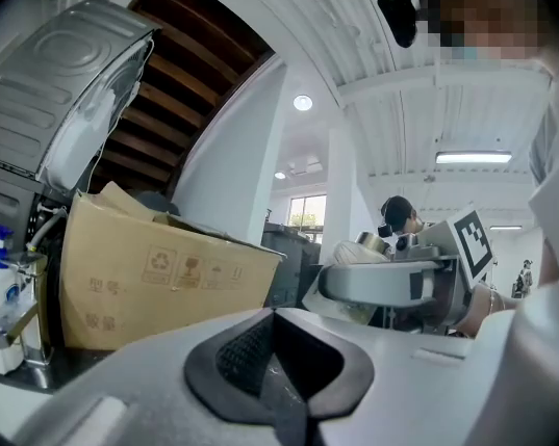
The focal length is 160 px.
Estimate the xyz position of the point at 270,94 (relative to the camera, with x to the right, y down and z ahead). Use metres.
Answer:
(-0.065, -1.016, 1.044)

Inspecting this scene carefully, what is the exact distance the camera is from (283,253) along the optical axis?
1.088 m

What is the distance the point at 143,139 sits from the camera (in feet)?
4.253

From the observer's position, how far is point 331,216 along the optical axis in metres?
1.410

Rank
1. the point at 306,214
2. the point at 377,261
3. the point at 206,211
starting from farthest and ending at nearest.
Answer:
the point at 306,214, the point at 206,211, the point at 377,261

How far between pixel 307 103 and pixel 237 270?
1.968 metres

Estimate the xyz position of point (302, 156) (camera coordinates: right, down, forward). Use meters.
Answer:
(0.482, -1.400, 3.159)

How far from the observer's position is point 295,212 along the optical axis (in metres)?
4.403

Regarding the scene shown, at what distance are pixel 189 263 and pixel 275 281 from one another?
0.789 metres

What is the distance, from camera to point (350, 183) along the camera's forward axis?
1390 millimetres

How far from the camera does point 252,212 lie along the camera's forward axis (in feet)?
2.435

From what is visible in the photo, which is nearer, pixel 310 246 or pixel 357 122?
pixel 310 246

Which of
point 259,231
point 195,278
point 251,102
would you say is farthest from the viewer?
point 251,102

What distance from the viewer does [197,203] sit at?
1241 millimetres

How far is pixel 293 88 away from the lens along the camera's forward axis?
1.080m

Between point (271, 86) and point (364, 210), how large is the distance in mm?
3879

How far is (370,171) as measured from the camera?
2741 millimetres

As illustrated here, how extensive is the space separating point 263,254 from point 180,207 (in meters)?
1.563

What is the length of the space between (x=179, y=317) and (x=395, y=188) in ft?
12.871

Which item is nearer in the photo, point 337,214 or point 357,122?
point 337,214

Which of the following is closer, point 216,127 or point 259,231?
point 259,231

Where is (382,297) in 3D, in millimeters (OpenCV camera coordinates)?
(71, 50, 90)

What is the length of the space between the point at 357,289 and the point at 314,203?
428.2cm
